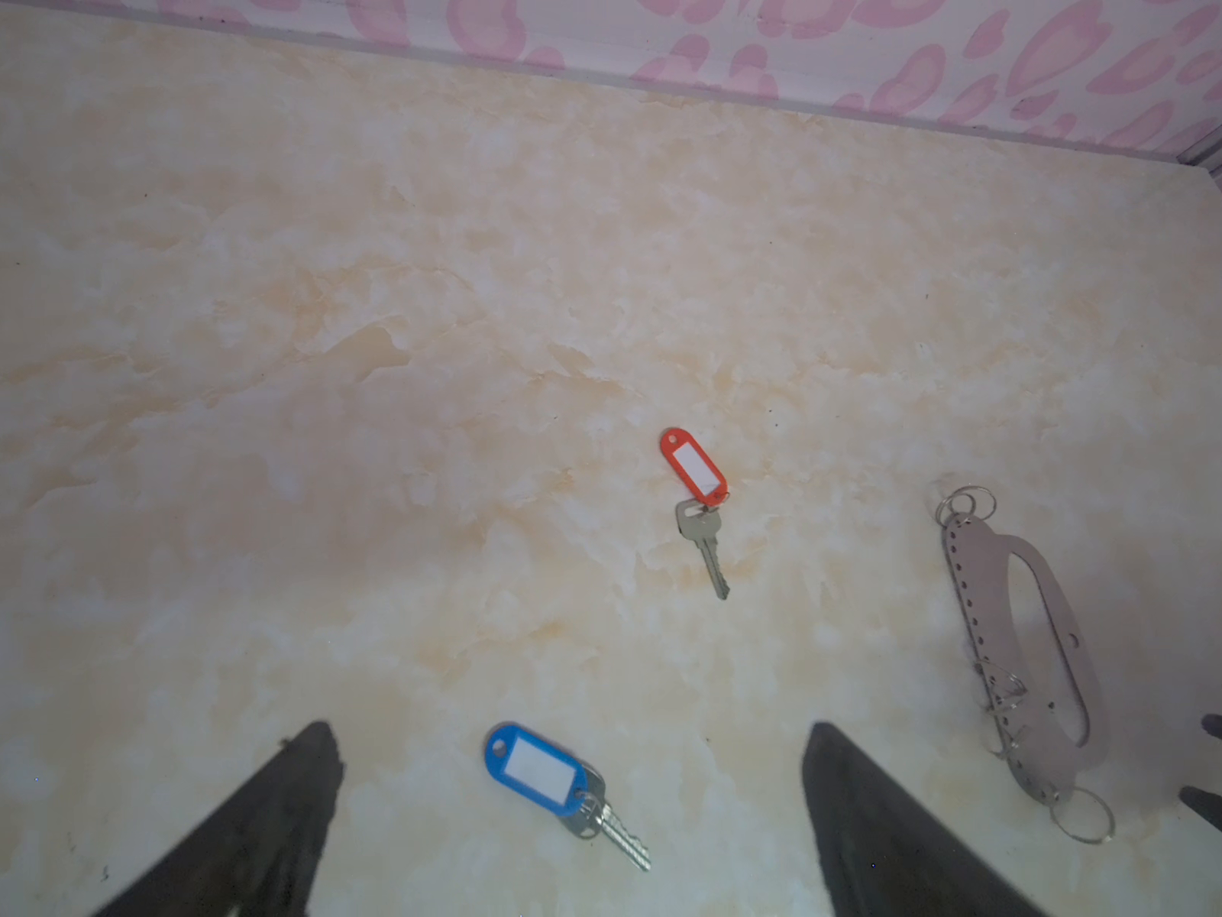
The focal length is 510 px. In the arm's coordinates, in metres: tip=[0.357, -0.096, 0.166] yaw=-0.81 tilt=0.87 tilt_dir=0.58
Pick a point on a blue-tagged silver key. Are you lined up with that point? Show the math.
Blue-tagged silver key: at (526, 762)
Spot straight below the gripper: (487, 712)
Offset right in the image: about 0.018 m
Offset up in the image: about -0.019 m
Image right, in the arm's axes = (cos(yaw), sin(yaw)) = (cos(-0.81), sin(-0.81)) = (0.689, -0.724)
Image up, in the arm's axes = (-sin(yaw), cos(yaw)) = (0.724, 0.689)
Move = offset right * image right + offset up * image up = 0.018 * (0.689, -0.724) + (-0.019) * (0.724, 0.689) = (-0.001, -0.026) m
New position = tip + move = (0.357, -0.096) + (-0.001, -0.026) = (0.356, -0.122) m
Length of the move = sqrt((-0.001)^2 + (-0.026)^2) = 0.026 m
Lined up (within 0.02 m)? 0.026 >= 0.02, so no
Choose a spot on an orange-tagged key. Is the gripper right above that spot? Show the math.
Orange-tagged key: at (684, 453)
Spot straight below the gripper: (487, 712)
Offset right in the image: about 0.107 m
Offset up in the image: about 0.127 m
Image right, in the arm's axes = (cos(yaw), sin(yaw)) = (cos(-0.81), sin(-0.81)) = (0.689, -0.724)
Image up, in the arm's axes = (-sin(yaw), cos(yaw)) = (0.724, 0.689)
Move = offset right * image right + offset up * image up = 0.107 * (0.689, -0.724) + 0.127 * (0.724, 0.689) = (0.166, 0.010) m
New position = tip + move = (0.357, -0.096) + (0.166, 0.010) = (0.523, -0.086) m
Length of the move = sqrt(0.166^2 + 0.010^2) = 0.166 m
Lined up (within 0.02 m)? 0.166 >= 0.02, so no
